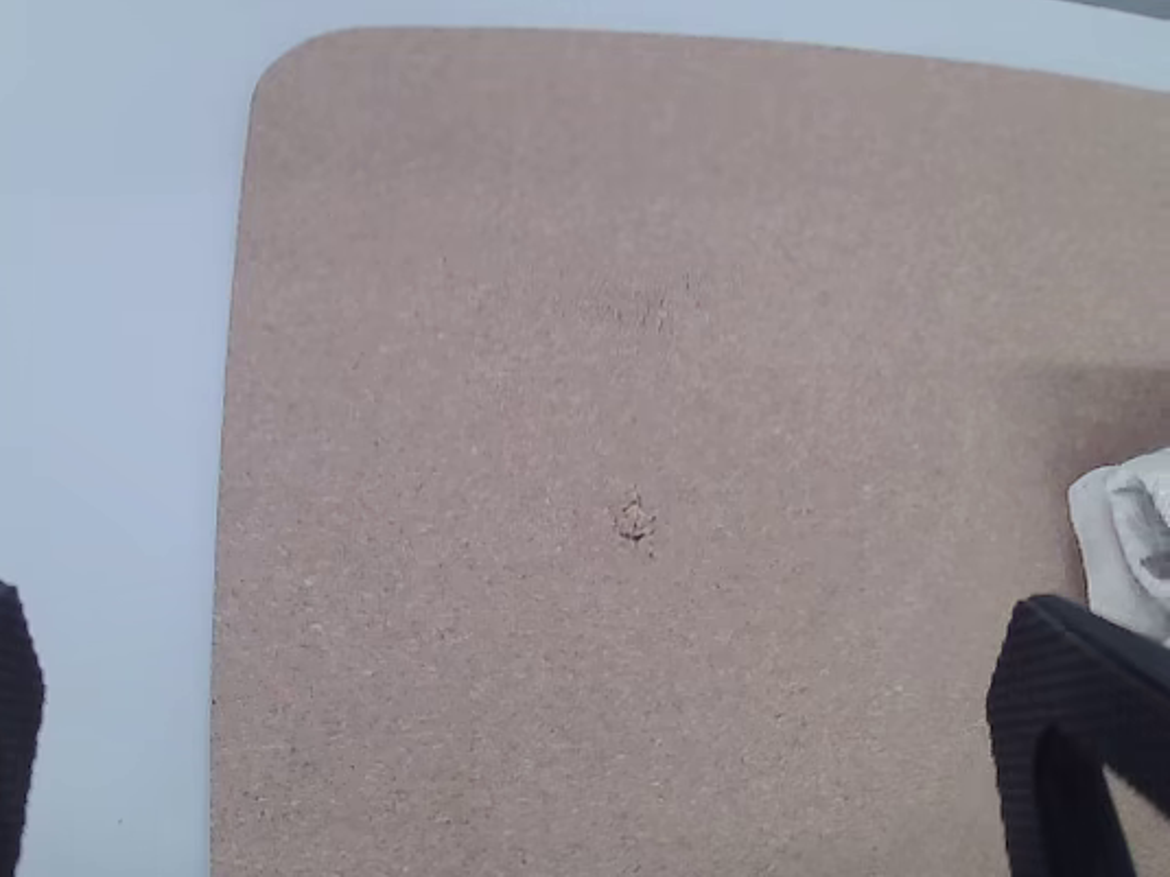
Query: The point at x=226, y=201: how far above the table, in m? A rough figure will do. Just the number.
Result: 0.00
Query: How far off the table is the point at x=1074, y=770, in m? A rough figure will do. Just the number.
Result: 0.24
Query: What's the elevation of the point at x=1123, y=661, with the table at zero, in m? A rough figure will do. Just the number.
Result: 0.25
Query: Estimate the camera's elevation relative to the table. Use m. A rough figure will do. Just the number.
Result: 0.33
